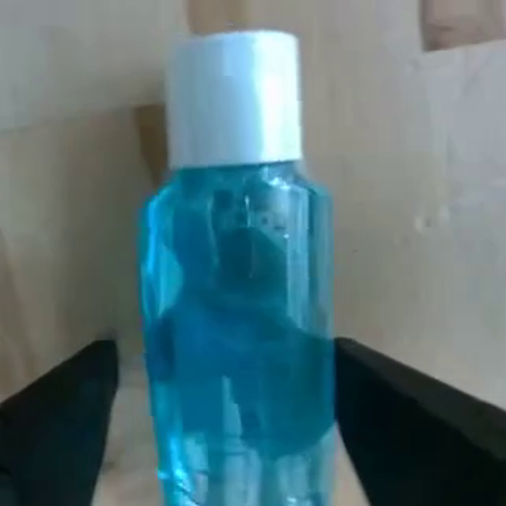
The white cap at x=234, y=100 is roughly 2 cm across.
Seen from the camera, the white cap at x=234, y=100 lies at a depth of 7 cm.
